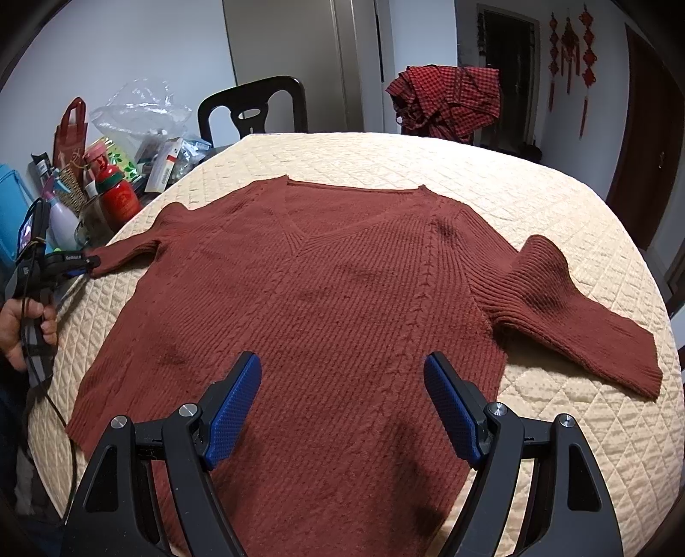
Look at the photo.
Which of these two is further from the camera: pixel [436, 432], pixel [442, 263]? pixel [442, 263]
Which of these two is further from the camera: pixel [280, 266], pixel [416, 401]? pixel [280, 266]
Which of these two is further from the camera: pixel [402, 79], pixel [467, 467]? pixel [402, 79]
